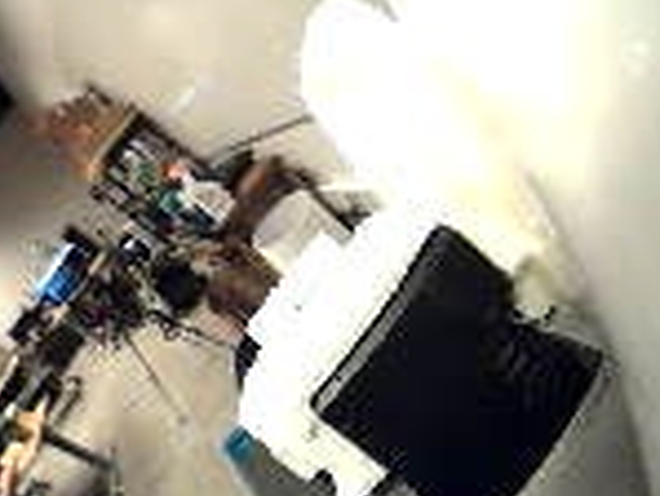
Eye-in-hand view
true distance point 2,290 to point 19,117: 3.14 m.
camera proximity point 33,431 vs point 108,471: Point 33,431.
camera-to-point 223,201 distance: 1.24 m.
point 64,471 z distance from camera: 2.07 m.
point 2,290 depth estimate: 3.52 m.
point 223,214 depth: 1.24 m.
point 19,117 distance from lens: 3.89 m.
